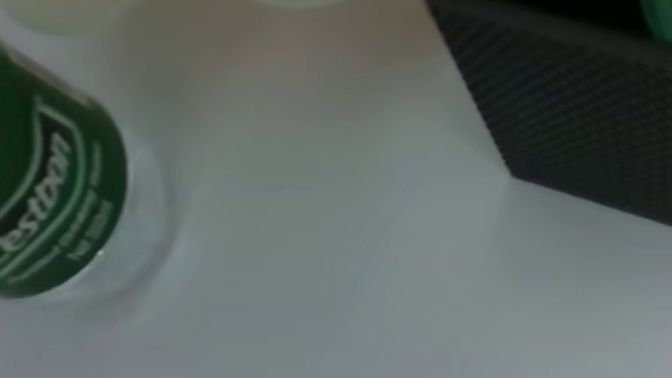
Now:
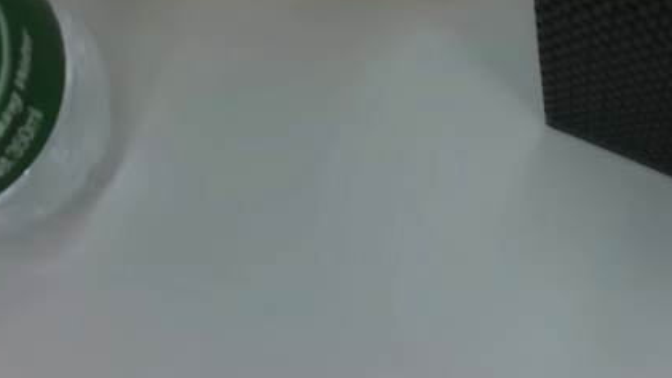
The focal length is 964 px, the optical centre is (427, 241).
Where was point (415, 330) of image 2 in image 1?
[418, 352]
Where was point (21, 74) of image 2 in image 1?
[94, 174]
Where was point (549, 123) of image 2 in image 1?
[514, 175]
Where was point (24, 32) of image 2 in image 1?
[95, 143]
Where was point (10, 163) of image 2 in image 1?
[89, 244]
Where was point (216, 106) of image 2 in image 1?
[247, 186]
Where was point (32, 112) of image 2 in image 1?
[104, 203]
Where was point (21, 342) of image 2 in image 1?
out of view
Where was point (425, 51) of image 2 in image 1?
[409, 127]
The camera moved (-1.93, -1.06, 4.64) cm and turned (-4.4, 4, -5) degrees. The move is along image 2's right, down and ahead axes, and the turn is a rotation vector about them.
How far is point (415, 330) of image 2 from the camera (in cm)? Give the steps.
In image 1: (418, 352)
Lens distortion: small
With the camera's turn undone = (418, 352) rotated by (4.4, -4, 5) degrees = (344, 274)
Shift in x = 344 - 415 = -71 px
Pixels from centre = 344 - 427 = -83 px
Depth = (focal length * move right - pixels from centre * move ahead) / shift = (964 * (-1.93) - (-83) * 4.64) / (-71) = (-1860.52 - (-385.12)) / (-71) = -1475.4 / (-71) = 20.8 cm
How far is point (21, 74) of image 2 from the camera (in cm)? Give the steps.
In image 1: (94, 174)
Lens distortion: small
With the camera's turn undone = (94, 174) rotated by (4.4, -4, 5) degrees = (24, 63)
Shift in y = 63 - 74 = -11 px
Pixels from centre = 63 - 241 = -178 px
Depth = (focal length * move down - pixels from centre * move ahead) / shift = (964 * (-1.06) - (-178) * 4.64) / (-11) = (-1021.84 - (-825.92)) / (-11) = -195.92 / (-11) = 17.8 cm
